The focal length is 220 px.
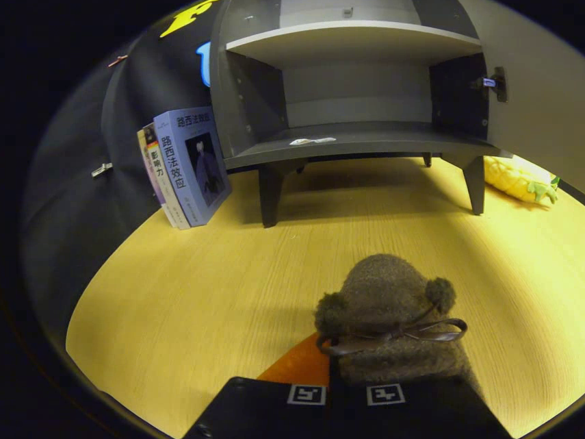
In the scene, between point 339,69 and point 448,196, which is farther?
point 339,69

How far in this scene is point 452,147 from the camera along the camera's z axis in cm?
20.5

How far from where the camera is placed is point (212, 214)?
1.475 ft

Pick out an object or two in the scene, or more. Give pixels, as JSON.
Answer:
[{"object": "fuzzy shoe", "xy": [388, 310]}, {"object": "shoe cabinet", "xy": [351, 135]}]

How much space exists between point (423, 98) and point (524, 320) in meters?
0.54

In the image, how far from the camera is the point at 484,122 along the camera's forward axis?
189 millimetres

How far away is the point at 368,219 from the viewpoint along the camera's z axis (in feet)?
1.02

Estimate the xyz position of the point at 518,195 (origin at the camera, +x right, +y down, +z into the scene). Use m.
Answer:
(0.401, -0.065, 0.252)

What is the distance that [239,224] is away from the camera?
1.263ft

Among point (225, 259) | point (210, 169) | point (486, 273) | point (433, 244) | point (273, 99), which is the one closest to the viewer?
point (486, 273)

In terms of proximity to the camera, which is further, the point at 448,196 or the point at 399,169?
the point at 399,169

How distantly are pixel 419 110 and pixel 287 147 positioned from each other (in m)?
0.39

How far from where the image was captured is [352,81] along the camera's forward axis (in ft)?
1.38

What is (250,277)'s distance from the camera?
0.854ft

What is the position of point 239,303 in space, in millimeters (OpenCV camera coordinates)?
(-62, 102, 225)

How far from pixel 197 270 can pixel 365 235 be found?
24.2 centimetres

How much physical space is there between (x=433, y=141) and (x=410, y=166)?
0.29 metres

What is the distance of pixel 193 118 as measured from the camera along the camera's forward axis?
36.2 centimetres
